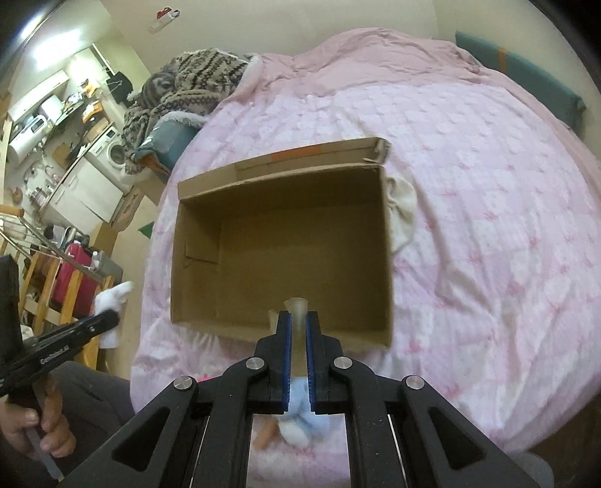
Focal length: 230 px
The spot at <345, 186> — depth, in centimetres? About 26.2 centimeters.
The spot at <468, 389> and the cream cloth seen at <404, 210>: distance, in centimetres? About 27.0 centimeters.
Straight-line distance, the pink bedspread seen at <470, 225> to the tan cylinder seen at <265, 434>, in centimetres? About 42.2 centimeters.
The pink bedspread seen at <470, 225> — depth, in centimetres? About 29.3 centimeters.
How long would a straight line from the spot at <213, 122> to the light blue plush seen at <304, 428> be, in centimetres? About 82.5 centimeters.
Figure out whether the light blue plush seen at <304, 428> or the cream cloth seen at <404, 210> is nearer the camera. The light blue plush.
